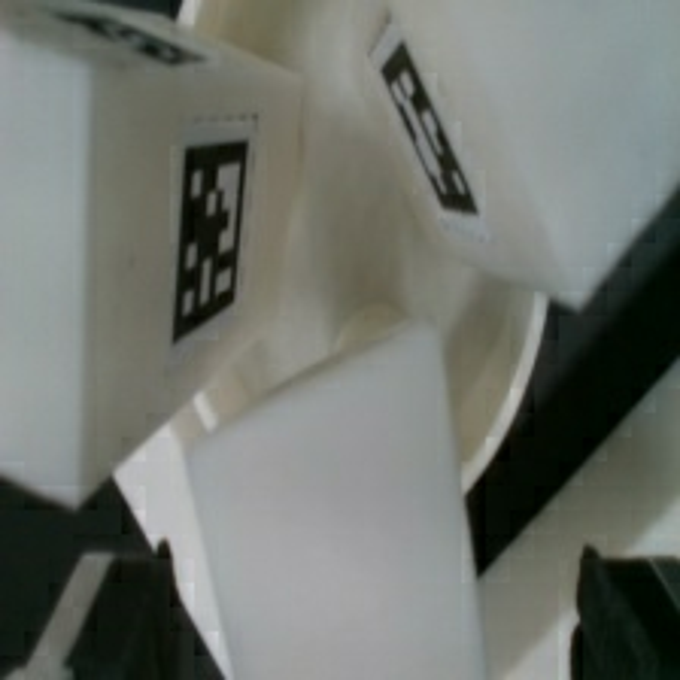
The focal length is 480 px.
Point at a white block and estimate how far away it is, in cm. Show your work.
Location: (335, 523)
Opposite edges: (205, 539), (460, 500)
Span in pixels = √((460 - 205)² + (539 - 500)²) = 258 px
Actual span ≈ 3.4 cm
Depth = focal length × actual span / span in pixels = 480 × 3.4 / 258 = 6.3 cm
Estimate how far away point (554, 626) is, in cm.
13.2
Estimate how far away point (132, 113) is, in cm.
6.5
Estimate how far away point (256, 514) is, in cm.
6.3
